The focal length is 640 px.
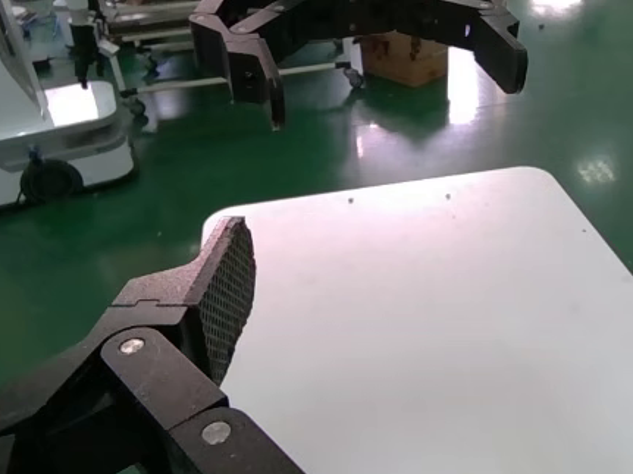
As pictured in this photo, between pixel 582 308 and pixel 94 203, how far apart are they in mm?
2200

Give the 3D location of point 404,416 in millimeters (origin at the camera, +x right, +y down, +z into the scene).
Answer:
(103, 204, 736)

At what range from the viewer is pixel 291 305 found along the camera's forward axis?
91.7 centimetres

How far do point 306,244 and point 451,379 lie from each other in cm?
35.1

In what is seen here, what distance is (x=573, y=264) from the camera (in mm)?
898

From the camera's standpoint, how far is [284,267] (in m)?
0.99

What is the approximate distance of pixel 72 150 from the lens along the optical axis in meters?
2.66

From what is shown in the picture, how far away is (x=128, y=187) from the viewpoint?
2722 mm

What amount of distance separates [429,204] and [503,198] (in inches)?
4.92

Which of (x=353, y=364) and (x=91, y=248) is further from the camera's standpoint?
(x=91, y=248)

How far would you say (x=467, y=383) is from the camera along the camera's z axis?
0.76 meters

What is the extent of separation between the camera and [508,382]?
75.1 cm

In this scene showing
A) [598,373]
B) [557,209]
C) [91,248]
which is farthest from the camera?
[91,248]

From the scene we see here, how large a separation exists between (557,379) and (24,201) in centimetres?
245.1

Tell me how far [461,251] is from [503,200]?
0.16m

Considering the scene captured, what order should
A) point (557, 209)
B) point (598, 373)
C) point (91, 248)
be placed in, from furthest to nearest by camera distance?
point (91, 248), point (557, 209), point (598, 373)

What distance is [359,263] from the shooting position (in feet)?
3.19

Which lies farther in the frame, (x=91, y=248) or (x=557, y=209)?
(x=91, y=248)

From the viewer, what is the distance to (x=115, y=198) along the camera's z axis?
8.731 feet

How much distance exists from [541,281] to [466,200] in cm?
23.2

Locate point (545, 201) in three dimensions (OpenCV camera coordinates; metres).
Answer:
(0.384, -0.058, 1.031)

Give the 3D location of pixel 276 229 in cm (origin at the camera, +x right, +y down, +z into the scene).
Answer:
(-6.0, -1.3, 106.9)
